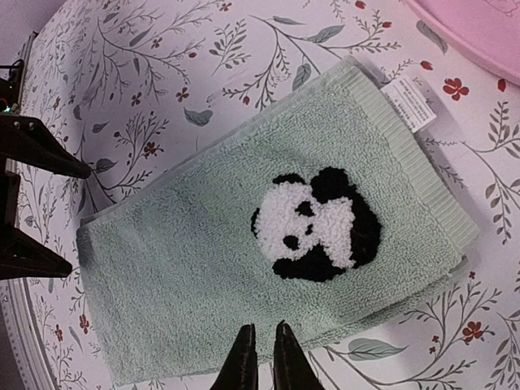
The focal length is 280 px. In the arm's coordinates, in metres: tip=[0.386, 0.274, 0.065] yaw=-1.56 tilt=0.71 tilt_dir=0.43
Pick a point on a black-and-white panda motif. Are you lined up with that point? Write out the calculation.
Black-and-white panda motif: pixel (317, 229)
Going straight down, the gripper lands at: (291, 310)
Error right in the picture ~ 0.014 m
Error up in the picture ~ 0.041 m
Picture right, in the arm's axes = (cos(yaw), sin(yaw)) = (cos(-1.56), sin(-1.56)) = (0.011, -1.000)
Picture up, in the arm's axes = (-sin(yaw), cos(yaw)) = (1.000, 0.011)
Move = error right * picture right + error up * picture up = 0.014 * (0.011, -1.000) + 0.041 * (1.000, 0.011) = (0.041, -0.014) m
Target = tip + move = (0.386, 0.274) + (0.041, -0.014) = (0.427, 0.260) m
Distance to move = sqrt(0.041**2 + (-0.014)**2) = 0.043 m
Lined up (within 0.02 m)? 0.043 >= 0.02, so no
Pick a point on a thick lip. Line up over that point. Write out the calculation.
Thick lip: pixel (468, 50)
Going straight down, the gripper lands at: (291, 310)
Error right in the picture ~ 0.112 m
Error up in the picture ~ 0.130 m
Picture right, in the arm's axes = (cos(yaw), sin(yaw)) = (cos(-1.56), sin(-1.56)) = (0.011, -1.000)
Picture up, in the arm's axes = (-sin(yaw), cos(yaw)) = (1.000, 0.011)
Move = error right * picture right + error up * picture up = 0.112 * (0.011, -1.000) + 0.130 * (1.000, 0.011) = (0.131, -0.111) m
Target = tip + move = (0.386, 0.274) + (0.131, -0.111) = (0.517, 0.163) m
Distance to move = sqrt(0.131**2 + (-0.111)**2) = 0.172 m
Lined up to begin with (within 0.02 m)? 0.172 >= 0.02, so no
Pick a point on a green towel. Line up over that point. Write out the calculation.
Green towel: pixel (177, 271)
Going straight down, the gripper lands at: (291, 310)
Error right in the picture ~ -0.070 m
Error up in the picture ~ 0.018 m
Picture right, in the arm's axes = (cos(yaw), sin(yaw)) = (cos(-1.56), sin(-1.56)) = (0.011, -1.000)
Picture up, in the arm's axes = (-sin(yaw), cos(yaw)) = (1.000, 0.011)
Move = error right * picture right + error up * picture up = -0.070 * (0.011, -1.000) + 0.018 * (1.000, 0.011) = (0.017, 0.070) m
Target = tip + move = (0.386, 0.274) + (0.017, 0.070) = (0.403, 0.344) m
Distance to move = sqrt(0.017**2 + 0.070**2) = 0.072 m
Lined up to begin with (within 0.02 m)? 0.072 >= 0.02, so no
